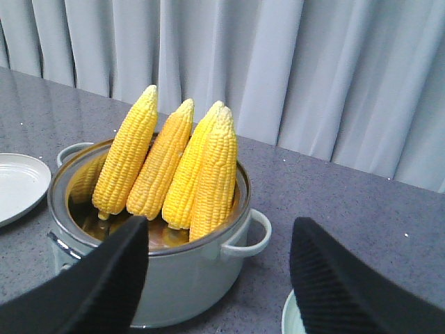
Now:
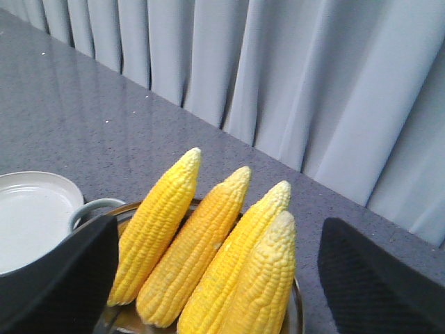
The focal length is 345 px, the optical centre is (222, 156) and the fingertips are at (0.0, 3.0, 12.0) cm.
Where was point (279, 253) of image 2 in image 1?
[226, 131]
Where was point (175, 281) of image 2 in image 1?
[155, 181]
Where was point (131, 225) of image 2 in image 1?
[114, 147]
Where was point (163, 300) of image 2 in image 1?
[149, 196]
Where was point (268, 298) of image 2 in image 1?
[224, 160]
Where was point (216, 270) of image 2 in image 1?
[184, 166]
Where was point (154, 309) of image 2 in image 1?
[142, 204]
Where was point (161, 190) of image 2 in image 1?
[133, 117]
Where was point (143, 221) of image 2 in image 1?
[123, 142]
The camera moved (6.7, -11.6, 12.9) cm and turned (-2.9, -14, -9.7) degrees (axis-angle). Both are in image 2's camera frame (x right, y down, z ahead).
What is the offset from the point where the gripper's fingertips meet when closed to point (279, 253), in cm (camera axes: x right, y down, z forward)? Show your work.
In image 1: (226, 131)
Lens distortion: small
With the camera's turn undone = (226, 131) rotated by (2.9, 14, 9.7) degrees = (318, 121)
Disparity in y = 121 - 253 = -132 px
Pixels from centre = 121 - 156 = -35 px
Depth = (focal length * move down - pixels from centre * move ahead) / disparity = (345 * (-11.6) - (-35) * 12.9) / (-132) = (-4002 - (-451.5)) / (-132) = -3550.5 / (-132) = 26.9 cm
Right of the camera = (x - centre x) * depth / focal length = (279 - 222) * 26.9 / 345 = 4.4 cm
Down from the camera = (y - centre y) * depth / focal length = (253 - 156) * 26.9 / 345 = 7.6 cm
From the fingertips = (right, down, depth) - fingertips = (4.4, 7.6, 26.9) - (0.0, 3.0, 12.0) = (4.4, 4.6, 14.9) cm
Between the fingers? no
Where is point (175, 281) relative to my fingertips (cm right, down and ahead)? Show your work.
In image 1: (155, 181)
Lens distortion: small
With the camera's turn undone = (155, 181) rotated by (2.9, 14, 9.7) degrees = (238, 159)
Disparity in y = 159 - 281 = -122 px
Pixels from centre = 159 - 156 = 3 px
Depth = (focal length * move down - pixels from centre * move ahead) / disparity = (345 * (-11.6) - 3 * 12.9) / (-122) = (-4002 - 38.7) / (-122) = -4040.7 / (-122) = 33.1 cm
Right of the camera = (x - centre x) * depth / focal length = (175 - 222) * 33.1 / 345 = -4.5 cm
Down from the camera = (y - centre y) * depth / focal length = (281 - 156) * 33.1 / 345 = 12.0 cm
From the fingertips = (right, down, depth) - fingertips = (-4.5, 12.0, 33.1) - (0.0, 3.0, 12.0) = (-4.5, 9.0, 21.1) cm
Between the fingers? no
